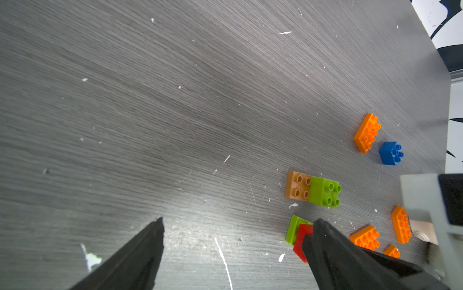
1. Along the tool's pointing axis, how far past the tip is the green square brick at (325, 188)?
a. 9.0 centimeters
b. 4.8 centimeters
a. 9.0 centimeters
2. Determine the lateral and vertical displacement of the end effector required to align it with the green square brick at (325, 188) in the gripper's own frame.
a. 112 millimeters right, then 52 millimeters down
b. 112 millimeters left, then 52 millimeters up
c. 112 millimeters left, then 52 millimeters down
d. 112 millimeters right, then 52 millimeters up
a. 112 millimeters right, then 52 millimeters down
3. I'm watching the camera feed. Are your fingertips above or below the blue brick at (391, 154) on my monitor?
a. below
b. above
a. below
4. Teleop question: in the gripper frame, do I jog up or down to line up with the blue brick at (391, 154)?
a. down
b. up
a. down
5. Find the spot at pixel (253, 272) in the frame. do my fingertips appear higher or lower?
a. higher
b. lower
a. higher
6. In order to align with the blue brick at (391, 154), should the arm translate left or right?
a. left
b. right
b. right
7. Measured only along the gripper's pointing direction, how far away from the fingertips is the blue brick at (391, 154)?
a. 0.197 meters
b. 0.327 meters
a. 0.197 meters
